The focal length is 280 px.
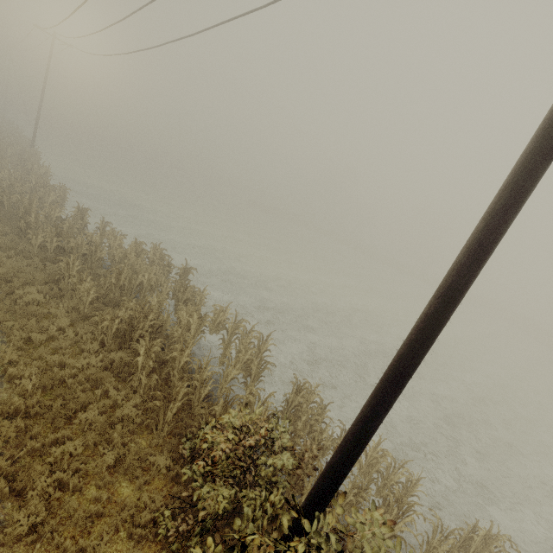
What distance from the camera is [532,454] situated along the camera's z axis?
13.7m

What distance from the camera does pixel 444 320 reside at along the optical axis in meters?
2.79

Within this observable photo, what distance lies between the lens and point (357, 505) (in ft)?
23.6

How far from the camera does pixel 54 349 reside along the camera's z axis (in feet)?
28.3

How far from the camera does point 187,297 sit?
1302 centimetres

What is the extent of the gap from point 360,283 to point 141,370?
3205cm

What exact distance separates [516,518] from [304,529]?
36.4 feet

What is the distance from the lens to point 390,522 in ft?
13.0

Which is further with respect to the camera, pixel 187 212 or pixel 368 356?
pixel 187 212

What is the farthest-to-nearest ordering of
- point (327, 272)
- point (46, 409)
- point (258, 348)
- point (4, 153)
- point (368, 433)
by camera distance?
point (327, 272) > point (4, 153) > point (258, 348) > point (46, 409) > point (368, 433)

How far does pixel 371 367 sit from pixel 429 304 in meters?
14.1

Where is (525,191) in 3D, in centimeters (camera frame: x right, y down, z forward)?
(219, -75, 243)

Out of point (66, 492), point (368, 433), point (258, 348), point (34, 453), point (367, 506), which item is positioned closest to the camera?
point (368, 433)

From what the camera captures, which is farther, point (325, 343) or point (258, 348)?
point (325, 343)

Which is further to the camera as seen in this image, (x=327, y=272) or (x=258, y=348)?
(x=327, y=272)

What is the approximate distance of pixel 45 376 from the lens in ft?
23.8

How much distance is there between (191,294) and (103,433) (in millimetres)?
6550

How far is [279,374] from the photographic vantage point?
39.5 feet

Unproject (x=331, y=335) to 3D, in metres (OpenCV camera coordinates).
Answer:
(3.48, 3.75, 17.52)

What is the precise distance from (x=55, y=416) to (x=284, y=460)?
569 centimetres

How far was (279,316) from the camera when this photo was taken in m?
17.3

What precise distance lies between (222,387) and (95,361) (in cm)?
401

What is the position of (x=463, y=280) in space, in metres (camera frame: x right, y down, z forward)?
(1.81, 0.04, 2.67)
